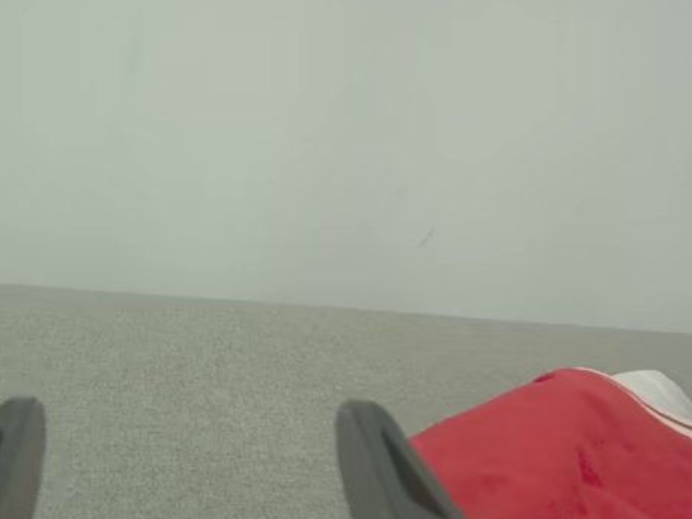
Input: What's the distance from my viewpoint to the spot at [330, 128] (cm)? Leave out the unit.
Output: 64.6
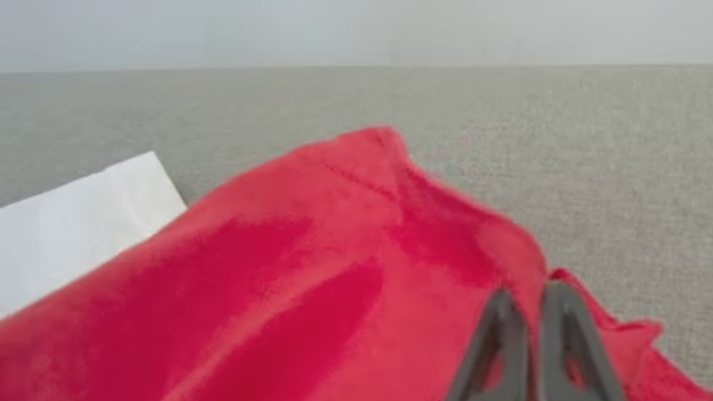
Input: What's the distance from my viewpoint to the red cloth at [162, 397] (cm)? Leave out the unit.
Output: 16.7
